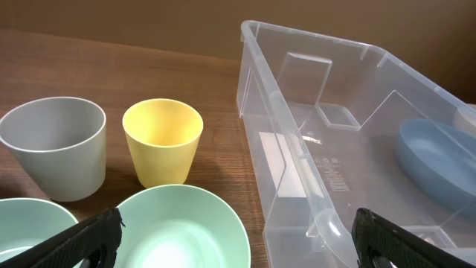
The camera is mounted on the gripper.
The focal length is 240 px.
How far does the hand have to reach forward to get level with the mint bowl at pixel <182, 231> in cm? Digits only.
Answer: 10.4
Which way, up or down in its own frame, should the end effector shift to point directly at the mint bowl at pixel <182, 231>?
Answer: down
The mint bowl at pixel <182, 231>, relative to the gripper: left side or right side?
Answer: left
